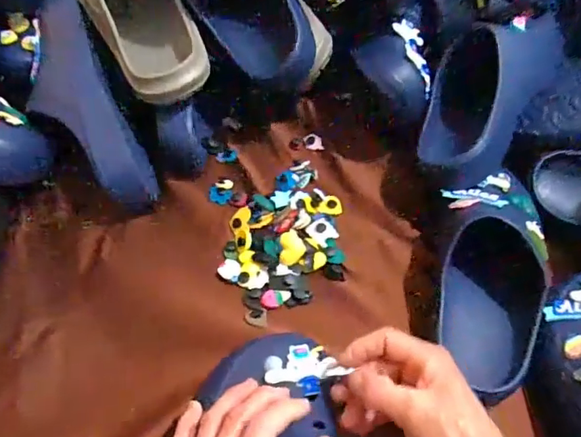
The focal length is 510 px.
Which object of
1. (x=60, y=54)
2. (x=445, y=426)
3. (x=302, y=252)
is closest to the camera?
(x=445, y=426)

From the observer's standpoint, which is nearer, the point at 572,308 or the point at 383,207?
the point at 572,308

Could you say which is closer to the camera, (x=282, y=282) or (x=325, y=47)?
(x=282, y=282)

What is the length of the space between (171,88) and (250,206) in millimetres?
151

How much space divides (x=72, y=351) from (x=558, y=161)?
0.546 m

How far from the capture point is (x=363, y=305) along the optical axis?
20.22 inches

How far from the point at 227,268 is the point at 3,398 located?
0.226m

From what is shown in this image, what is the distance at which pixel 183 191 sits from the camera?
59.6cm

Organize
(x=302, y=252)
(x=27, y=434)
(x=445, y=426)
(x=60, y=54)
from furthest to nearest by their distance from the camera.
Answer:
(x=60, y=54) → (x=302, y=252) → (x=27, y=434) → (x=445, y=426)

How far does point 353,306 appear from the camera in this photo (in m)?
0.512

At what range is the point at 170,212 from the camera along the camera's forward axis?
22.89 inches

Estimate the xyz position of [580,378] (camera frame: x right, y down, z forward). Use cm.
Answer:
(23.4, 12.9, 41.5)

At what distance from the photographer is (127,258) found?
1.780 feet

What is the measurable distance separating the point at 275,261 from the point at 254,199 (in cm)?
8.5

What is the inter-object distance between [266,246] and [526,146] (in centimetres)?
31.5

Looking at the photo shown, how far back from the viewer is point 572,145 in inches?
22.41

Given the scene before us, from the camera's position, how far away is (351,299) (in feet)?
1.698

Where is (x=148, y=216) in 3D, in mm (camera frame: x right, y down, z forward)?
(-159, -3, 577)

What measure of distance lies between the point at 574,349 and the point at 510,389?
2.48 inches

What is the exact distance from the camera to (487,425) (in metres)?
0.333

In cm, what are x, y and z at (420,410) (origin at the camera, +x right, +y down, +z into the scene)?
(8.5, 12.4, 33.4)

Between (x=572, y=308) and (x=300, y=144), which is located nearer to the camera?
(x=572, y=308)

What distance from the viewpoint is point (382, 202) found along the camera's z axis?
605 millimetres
